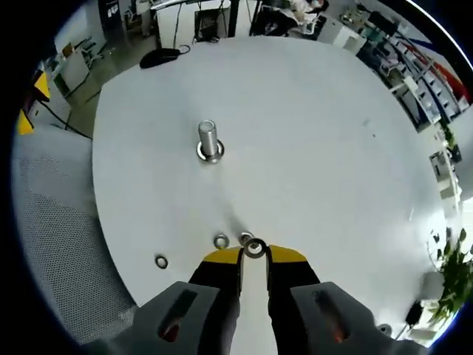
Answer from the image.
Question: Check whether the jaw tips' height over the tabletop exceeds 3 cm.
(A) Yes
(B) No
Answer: A

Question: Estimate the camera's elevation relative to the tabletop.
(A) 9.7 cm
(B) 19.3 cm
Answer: B

